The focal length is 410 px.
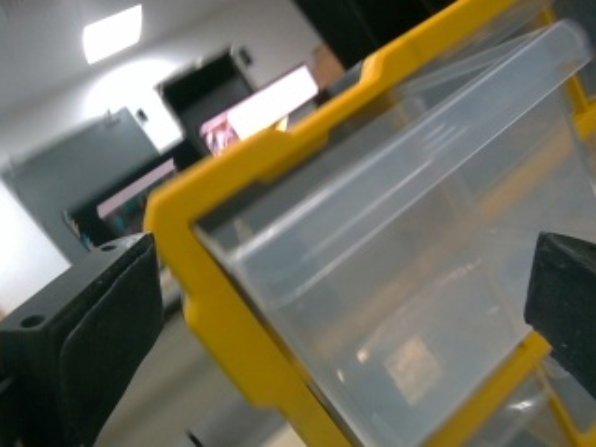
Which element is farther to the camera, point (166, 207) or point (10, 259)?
point (10, 259)

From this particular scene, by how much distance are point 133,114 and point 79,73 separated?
1.742ft

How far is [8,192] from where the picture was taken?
324.4cm

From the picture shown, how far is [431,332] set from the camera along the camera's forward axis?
0.22 metres

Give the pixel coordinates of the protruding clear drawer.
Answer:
(429, 231)

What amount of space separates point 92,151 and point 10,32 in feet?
3.31

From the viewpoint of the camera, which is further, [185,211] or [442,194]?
[442,194]

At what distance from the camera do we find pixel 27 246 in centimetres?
326.4

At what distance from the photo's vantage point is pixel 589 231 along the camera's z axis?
26.7 cm

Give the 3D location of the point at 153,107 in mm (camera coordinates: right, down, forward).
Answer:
(-1286, -1037, 3606)

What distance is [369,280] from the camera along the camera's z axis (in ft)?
0.69

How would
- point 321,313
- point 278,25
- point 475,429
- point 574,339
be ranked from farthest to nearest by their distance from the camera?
point 278,25 → point 475,429 → point 321,313 → point 574,339

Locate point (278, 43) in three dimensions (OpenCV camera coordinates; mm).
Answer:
(-195, -1789, 4018)

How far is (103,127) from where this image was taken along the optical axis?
11.270 feet

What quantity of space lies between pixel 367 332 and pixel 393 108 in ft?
0.38

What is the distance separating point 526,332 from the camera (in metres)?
0.25

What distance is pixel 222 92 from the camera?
324.9 centimetres

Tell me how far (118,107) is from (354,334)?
12.565 feet
